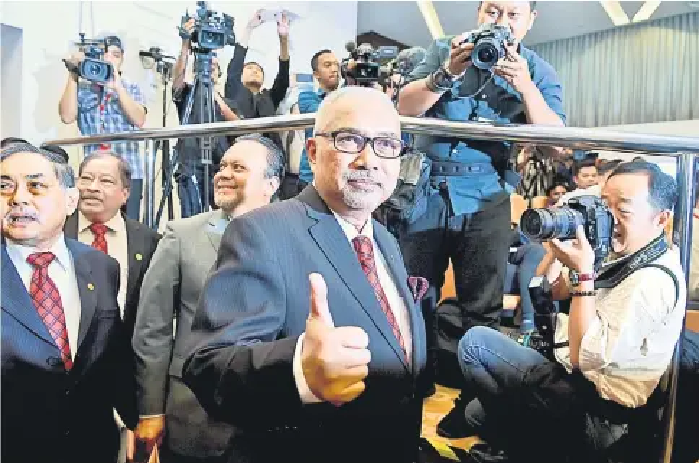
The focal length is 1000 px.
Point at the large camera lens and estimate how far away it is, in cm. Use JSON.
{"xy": [550, 224], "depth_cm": 232.0}
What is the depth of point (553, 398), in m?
2.549
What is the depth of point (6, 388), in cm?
247.1
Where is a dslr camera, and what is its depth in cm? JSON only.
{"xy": [571, 221], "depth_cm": 233.8}
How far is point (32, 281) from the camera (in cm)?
254.1
